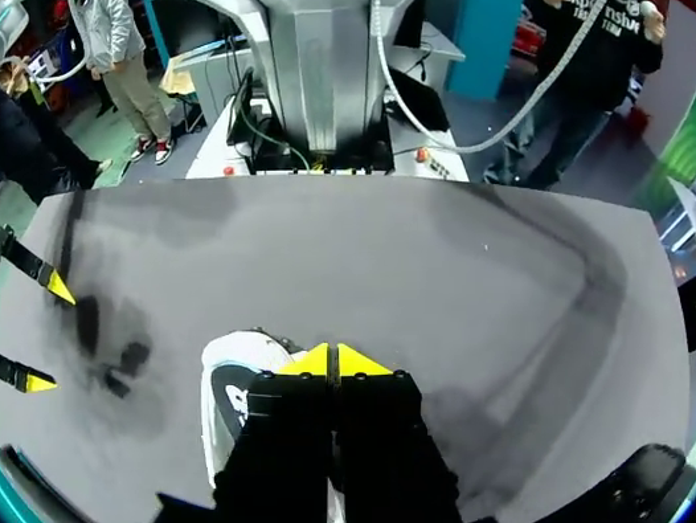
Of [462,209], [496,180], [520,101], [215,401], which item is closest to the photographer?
[215,401]

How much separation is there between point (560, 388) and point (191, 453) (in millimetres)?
446

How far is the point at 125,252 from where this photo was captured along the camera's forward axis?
0.342 metres

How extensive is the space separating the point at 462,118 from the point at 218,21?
1.739 m

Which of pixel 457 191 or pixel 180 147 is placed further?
pixel 180 147

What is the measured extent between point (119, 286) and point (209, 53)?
3.406ft

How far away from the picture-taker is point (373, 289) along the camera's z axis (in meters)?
0.323

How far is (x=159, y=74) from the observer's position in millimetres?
2481

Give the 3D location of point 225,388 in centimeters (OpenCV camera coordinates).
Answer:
(-9.4, 9.9, 18.6)

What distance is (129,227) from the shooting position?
0.365 meters

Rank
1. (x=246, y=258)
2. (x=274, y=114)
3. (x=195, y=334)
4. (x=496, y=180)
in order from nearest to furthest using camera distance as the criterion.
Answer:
(x=195, y=334) < (x=246, y=258) < (x=274, y=114) < (x=496, y=180)

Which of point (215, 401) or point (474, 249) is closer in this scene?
point (215, 401)

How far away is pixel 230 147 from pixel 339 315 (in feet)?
2.307

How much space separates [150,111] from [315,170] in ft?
4.688

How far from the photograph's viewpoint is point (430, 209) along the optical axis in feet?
1.245

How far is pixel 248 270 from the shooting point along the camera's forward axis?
0.333m

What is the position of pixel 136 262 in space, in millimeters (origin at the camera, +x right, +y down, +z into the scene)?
(-316, 7, 334)

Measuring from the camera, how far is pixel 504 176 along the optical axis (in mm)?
1314

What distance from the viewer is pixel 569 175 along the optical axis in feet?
5.103

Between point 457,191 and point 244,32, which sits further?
point 244,32

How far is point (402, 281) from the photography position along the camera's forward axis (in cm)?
32.8

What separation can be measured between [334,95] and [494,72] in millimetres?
2034

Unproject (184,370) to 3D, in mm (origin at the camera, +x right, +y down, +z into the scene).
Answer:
(-189, 129, 270)
